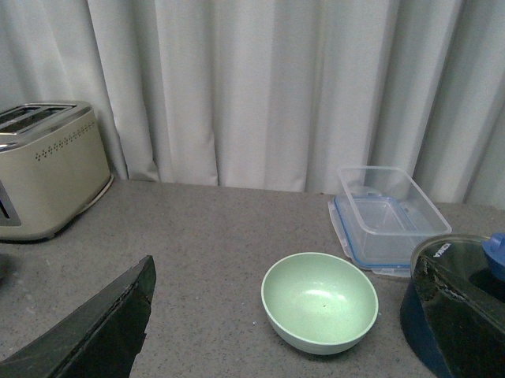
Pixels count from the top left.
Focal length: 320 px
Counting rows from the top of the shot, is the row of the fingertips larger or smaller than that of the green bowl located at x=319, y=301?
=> smaller
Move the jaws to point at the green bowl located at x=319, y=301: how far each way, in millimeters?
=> right 81 mm, then down 264 mm
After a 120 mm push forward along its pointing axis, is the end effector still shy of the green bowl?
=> yes
